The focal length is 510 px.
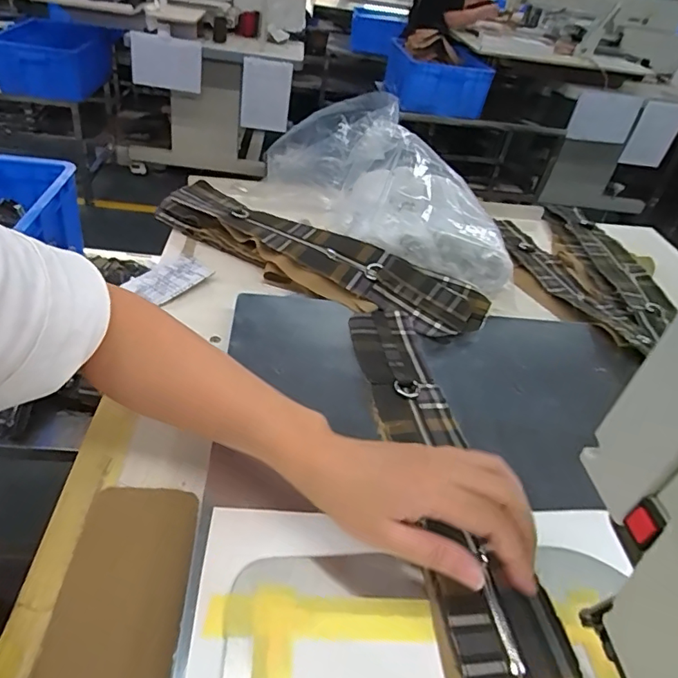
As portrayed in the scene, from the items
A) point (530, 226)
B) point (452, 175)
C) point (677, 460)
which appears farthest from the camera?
point (530, 226)

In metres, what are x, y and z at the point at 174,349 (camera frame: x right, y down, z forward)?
(-0.125, 0.008, 0.380)

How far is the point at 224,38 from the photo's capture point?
199.3 cm

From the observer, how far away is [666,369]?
0.836 ft

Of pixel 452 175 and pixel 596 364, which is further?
pixel 452 175

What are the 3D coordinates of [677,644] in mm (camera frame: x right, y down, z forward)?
(143, 129, 239)

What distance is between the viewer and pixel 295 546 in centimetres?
36.7

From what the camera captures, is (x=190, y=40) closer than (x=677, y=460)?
No

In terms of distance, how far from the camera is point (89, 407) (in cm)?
72.7

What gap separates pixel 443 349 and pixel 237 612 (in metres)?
0.340

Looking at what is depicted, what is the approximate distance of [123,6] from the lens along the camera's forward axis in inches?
71.79

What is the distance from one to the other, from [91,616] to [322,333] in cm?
31.6

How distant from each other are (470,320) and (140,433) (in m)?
0.365

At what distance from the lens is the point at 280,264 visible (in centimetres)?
62.9

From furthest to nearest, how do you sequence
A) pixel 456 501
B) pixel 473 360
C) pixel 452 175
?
pixel 452 175
pixel 473 360
pixel 456 501

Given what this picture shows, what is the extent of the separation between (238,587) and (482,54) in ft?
7.415

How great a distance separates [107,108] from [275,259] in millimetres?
2396

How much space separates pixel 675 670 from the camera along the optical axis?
23.8 cm

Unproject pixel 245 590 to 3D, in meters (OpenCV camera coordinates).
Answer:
(-0.061, 0.160, 0.336)

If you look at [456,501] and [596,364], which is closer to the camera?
[456,501]

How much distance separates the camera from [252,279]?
0.642 m

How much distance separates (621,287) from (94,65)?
2.118 metres

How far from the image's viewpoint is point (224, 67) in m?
2.010
